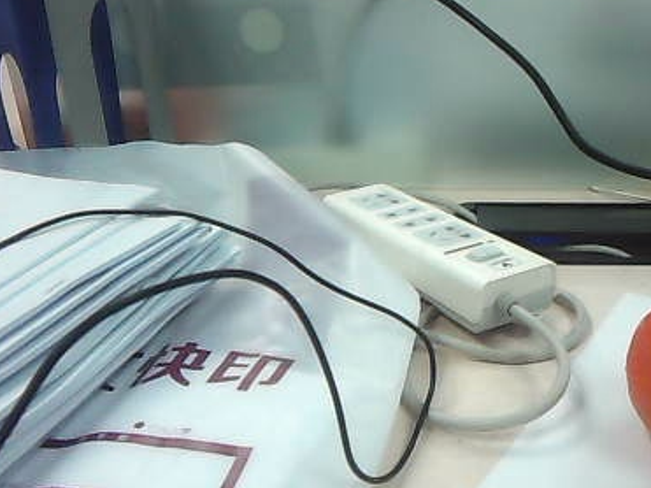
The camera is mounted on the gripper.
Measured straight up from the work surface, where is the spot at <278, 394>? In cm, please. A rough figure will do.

3

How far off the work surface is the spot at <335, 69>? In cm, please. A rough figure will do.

10

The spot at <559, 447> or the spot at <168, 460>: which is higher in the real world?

spot at <168, 460>

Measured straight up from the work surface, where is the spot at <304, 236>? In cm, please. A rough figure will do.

5

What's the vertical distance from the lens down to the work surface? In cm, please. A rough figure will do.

25

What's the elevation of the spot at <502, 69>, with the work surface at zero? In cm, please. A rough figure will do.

10

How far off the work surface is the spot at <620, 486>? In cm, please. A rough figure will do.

0

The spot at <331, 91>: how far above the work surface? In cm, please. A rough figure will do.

8

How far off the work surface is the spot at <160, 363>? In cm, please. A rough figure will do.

3

